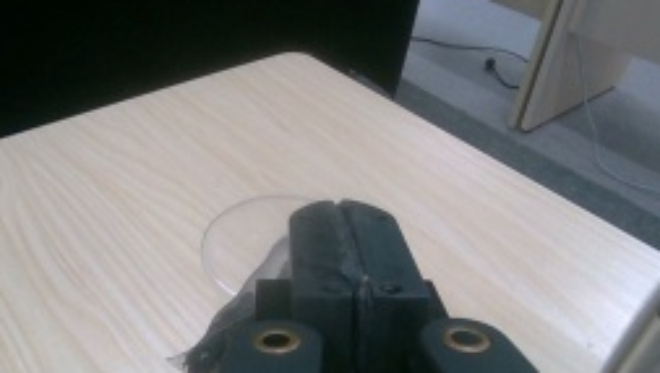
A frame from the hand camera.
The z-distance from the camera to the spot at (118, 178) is 16 inches.
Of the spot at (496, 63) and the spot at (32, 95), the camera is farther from the spot at (496, 63).
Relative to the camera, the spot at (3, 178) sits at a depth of 16 inches.
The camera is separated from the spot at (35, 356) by 12 inches.
